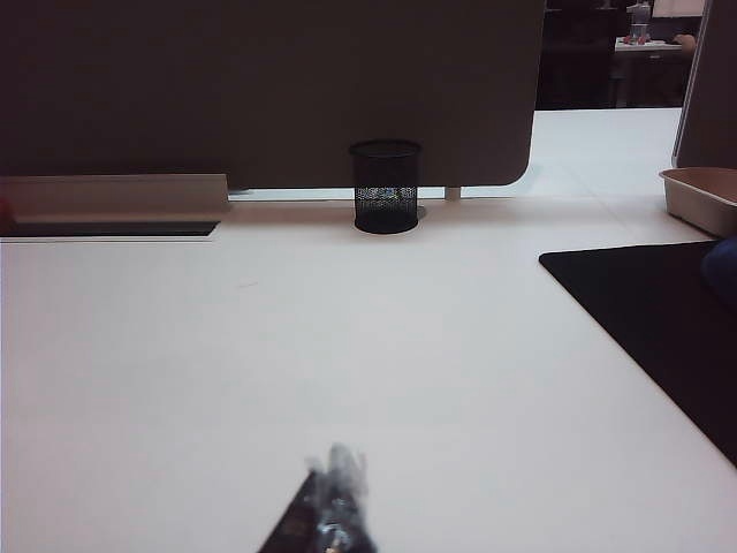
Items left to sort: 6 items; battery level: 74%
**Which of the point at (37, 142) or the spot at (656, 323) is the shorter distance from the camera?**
The spot at (656, 323)

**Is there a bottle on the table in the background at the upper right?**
Yes, there is.

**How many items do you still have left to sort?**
6 items

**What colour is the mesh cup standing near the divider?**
Black

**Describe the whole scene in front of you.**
You are looking across a mostly empty white desk with a dark divider along its far side. A mesh cup stands near the divider, and a dark mat and a shallow open container are on the right. Part of another table is visible in the background at the upper right.

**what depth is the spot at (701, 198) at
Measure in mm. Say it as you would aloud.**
Six hundred twenty-two millimetres

